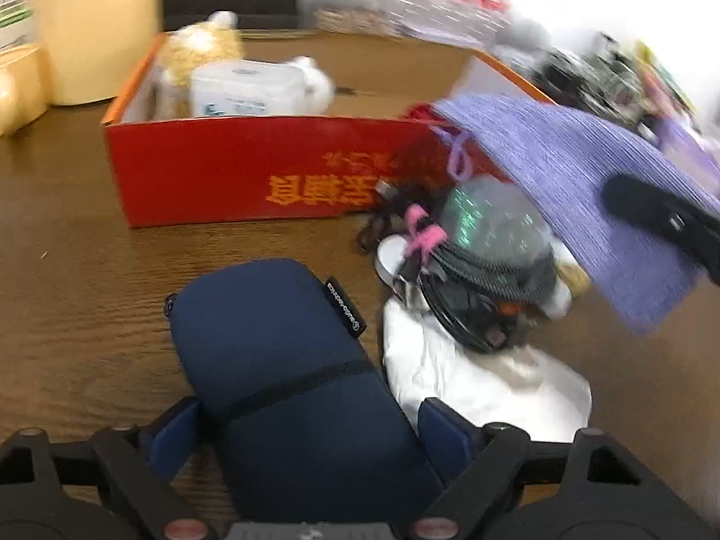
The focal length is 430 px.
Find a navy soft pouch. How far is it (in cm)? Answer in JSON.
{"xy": [313, 438], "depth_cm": 13.1}
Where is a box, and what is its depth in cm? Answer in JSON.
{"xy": [218, 169], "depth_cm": 22.1}
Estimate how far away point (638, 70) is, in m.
0.556
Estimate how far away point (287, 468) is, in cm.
12.6
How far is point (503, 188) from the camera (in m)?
0.213
